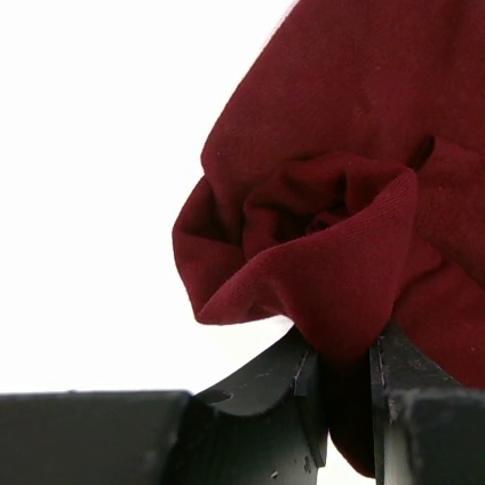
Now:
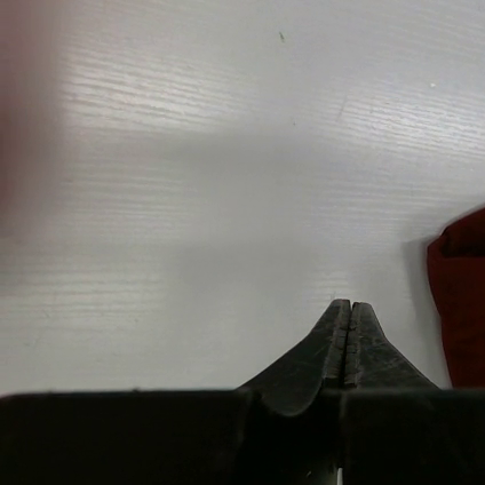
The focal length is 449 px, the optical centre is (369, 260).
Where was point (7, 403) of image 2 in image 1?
on the gripper
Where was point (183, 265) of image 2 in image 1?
out of view
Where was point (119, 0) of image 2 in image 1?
out of view
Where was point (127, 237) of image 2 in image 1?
out of view
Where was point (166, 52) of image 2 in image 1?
out of view
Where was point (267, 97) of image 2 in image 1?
out of view
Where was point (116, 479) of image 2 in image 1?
on the gripper
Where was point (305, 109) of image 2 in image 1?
out of view
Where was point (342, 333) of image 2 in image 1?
on the gripper
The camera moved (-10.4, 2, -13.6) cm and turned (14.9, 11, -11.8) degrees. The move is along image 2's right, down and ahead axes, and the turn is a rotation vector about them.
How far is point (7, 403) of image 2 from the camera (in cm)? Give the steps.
Match in image 1: it moves with the camera, so can't triangulate
Depth by eye ≈ 3.4 cm
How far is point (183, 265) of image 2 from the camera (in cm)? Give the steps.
Match in image 1: out of view, so can't triangulate
Depth by eye ≈ 25.2 cm
